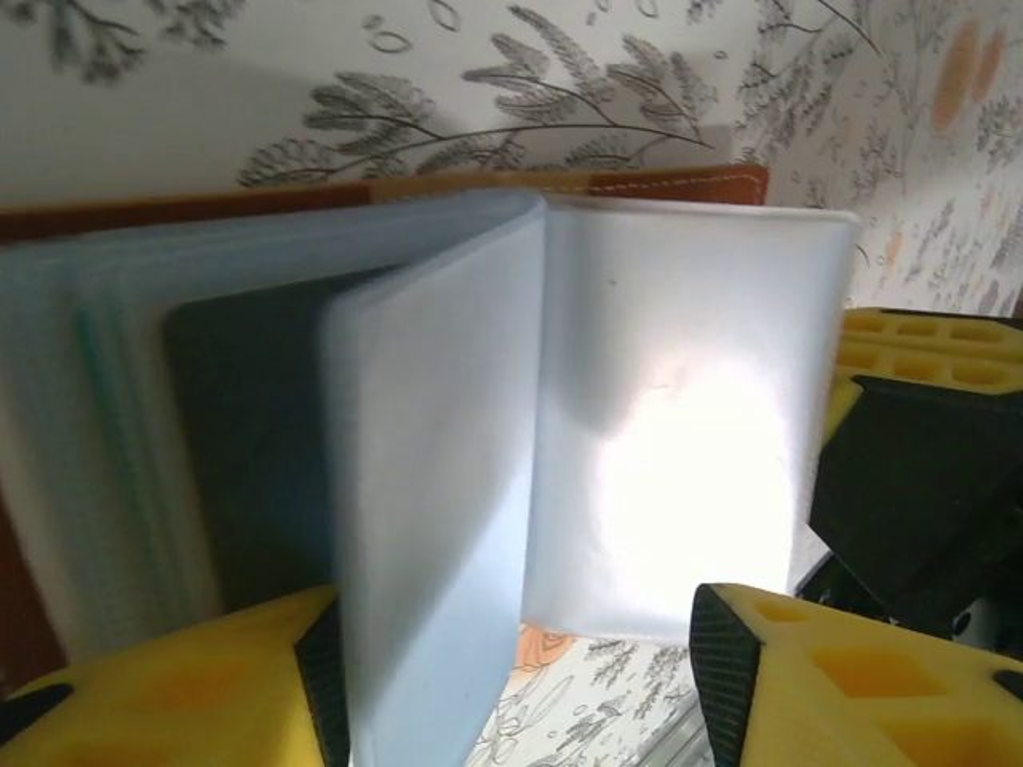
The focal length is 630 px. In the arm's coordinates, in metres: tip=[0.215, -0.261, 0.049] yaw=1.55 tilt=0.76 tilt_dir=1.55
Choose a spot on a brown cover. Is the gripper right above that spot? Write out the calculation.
Brown cover: pixel (672, 182)
Going straight down, the gripper lands at: (478, 573)
Error right in the image ≈ 0.078 m
Error up in the image ≈ 0.051 m
Image right, in the arm's axes = (cos(yaw), sin(yaw)) = (cos(1.55), sin(1.55)) = (0.021, 1.000)
Image up, in the arm's axes = (-sin(yaw), cos(yaw)) = (-1.000, 0.021)
Move = error right × image right + error up × image up = 0.078 × (0.021, 1.000) + 0.051 × (-1.000, 0.021) = (-0.049, 0.079) m
Target = tip + move = (0.215, -0.261) + (-0.049, 0.079) = (0.166, -0.182) m
Length of the move = √((-0.049)² + 0.079²) = 0.093 m
Lined up (within 0.02 m)? 0.093 ≥ 0.02, so no
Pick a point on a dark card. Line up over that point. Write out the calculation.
Dark card: pixel (242, 422)
Going straight down, the gripper lands at: (478, 573)
Error right in the image ≈ -0.027 m
Error up in the image ≈ 0.033 m
Image right, in the arm's axes = (cos(yaw), sin(yaw)) = (cos(1.55), sin(1.55)) = (0.021, 1.000)
Image up, in the arm's axes = (-sin(yaw), cos(yaw)) = (-1.000, 0.021)
Move = error right × image right + error up × image up = -0.027 × (0.021, 1.000) + 0.033 × (-1.000, 0.021) = (-0.034, -0.026) m
Target = tip + move = (0.215, -0.261) + (-0.034, -0.026) = (0.181, -0.287) m
Length of the move = √((-0.034)² + (-0.026)²) = 0.043 m
Lined up before moving (within 0.02 m)? 0.043 ≥ 0.02, so no
